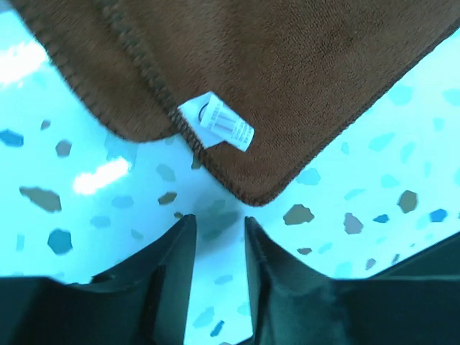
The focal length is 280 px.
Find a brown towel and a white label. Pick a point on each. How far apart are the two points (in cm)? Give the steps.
Brown towel: at (299, 66), depth: about 12.9 cm
White label: at (219, 118), depth: about 12.4 cm
Offset across the image: about 4.5 cm
Depth offset = 12.9 - 12.4 = 0.5 cm
Total distance = sqrt(offset across the image^2 + depth offset^2) = sqrt(4.5^2 + 0.5^2) = 4.5 cm
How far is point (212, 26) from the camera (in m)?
0.11
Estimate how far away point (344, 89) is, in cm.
14.1
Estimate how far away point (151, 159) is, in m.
0.14
